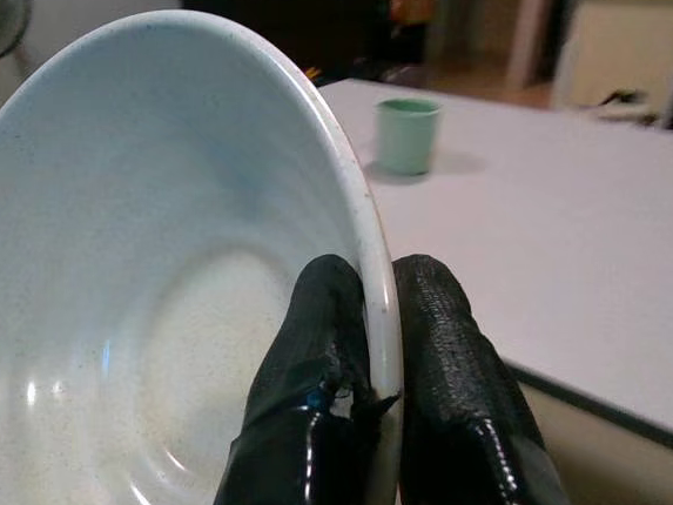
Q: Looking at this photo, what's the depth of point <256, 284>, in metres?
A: approximately 0.128 m
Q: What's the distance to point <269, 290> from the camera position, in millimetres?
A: approximately 125 mm
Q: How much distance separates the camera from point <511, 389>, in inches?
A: approximately 2.4 in
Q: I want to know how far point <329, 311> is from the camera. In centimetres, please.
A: approximately 6.9 cm
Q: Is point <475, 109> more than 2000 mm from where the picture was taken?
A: nope
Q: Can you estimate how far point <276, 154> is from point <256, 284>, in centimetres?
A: approximately 3.7 cm
